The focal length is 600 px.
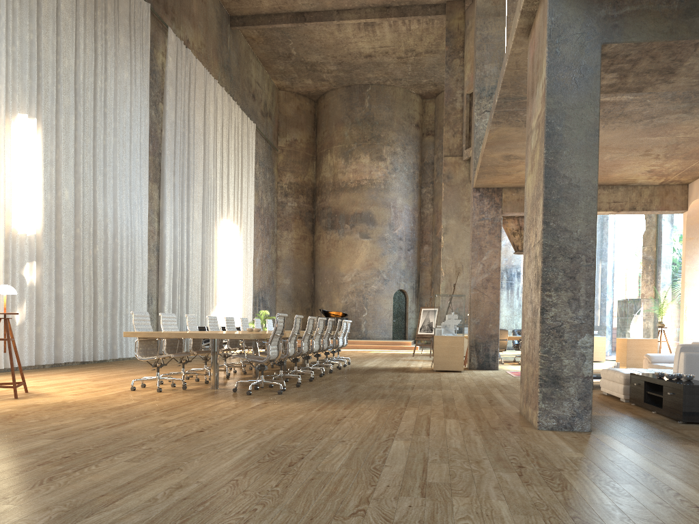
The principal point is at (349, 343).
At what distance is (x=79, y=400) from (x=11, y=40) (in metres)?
7.08

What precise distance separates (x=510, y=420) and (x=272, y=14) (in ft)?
64.1

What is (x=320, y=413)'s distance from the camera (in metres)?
5.96

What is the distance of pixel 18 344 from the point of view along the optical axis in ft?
34.0

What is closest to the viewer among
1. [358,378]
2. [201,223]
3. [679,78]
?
[679,78]

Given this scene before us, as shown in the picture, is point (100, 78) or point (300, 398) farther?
point (100, 78)

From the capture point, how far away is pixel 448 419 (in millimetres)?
5641

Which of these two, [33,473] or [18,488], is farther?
[33,473]

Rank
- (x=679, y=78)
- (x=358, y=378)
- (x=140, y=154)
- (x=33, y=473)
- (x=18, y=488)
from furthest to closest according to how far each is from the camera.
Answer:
(x=140, y=154) > (x=358, y=378) > (x=679, y=78) > (x=33, y=473) > (x=18, y=488)

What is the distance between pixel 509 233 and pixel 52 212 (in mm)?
15420

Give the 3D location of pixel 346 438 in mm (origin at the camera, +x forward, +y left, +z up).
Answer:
(4622, 24, -735)

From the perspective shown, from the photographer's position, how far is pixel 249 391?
24.3 feet

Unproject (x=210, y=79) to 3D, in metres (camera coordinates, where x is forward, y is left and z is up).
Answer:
(18.65, 4.32, 8.20)

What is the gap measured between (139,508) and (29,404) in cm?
416

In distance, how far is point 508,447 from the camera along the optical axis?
4372 mm

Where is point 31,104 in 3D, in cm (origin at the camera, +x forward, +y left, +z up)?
(1052, 557, 418)

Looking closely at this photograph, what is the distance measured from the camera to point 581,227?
5.07m

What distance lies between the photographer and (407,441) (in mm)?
4520

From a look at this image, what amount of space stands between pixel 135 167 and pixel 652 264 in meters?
13.5

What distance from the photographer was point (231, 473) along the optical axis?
11.4 feet

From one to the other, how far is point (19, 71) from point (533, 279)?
961 cm

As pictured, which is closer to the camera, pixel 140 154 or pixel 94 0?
pixel 94 0

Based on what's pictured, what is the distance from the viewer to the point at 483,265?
12.7 metres
